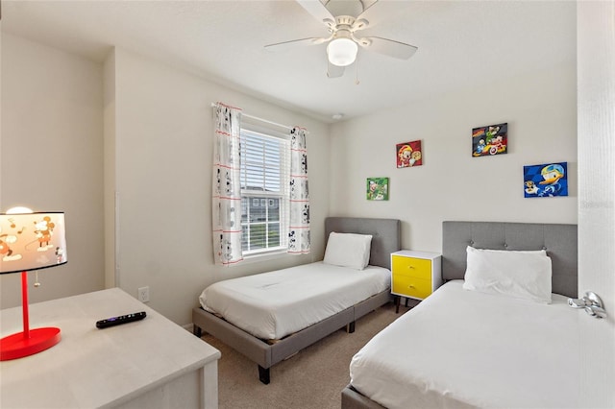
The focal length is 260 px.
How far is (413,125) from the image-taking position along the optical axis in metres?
3.29

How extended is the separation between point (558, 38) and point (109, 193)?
380 centimetres

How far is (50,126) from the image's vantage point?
2131 millimetres

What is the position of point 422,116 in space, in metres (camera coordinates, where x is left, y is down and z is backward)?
(-1.40, -1.07, -3.22)

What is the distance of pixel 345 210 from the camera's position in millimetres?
3955

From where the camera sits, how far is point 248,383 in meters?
1.85

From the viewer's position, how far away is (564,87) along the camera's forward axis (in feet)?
7.80

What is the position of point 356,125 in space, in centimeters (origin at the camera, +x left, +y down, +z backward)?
(-72, -115, -384)

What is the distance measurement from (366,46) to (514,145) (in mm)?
1882

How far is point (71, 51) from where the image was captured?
7.27 feet

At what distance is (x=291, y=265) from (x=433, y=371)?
98.4 inches

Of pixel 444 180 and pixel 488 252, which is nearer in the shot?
pixel 488 252

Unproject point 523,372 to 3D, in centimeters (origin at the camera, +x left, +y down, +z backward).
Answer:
(-96, 75, -118)

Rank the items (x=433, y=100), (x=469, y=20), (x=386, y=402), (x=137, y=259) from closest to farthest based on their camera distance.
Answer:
(x=386, y=402) < (x=469, y=20) < (x=137, y=259) < (x=433, y=100)

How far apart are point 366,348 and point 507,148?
8.13 ft

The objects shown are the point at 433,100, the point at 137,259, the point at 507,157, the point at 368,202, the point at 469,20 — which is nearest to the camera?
the point at 469,20

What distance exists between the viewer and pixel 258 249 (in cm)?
324

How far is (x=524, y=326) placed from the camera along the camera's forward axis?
63.8 inches

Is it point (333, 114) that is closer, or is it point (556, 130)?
point (556, 130)

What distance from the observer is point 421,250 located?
126 inches

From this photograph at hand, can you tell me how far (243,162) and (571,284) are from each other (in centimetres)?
329

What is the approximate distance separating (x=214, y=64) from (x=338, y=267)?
2.59 metres
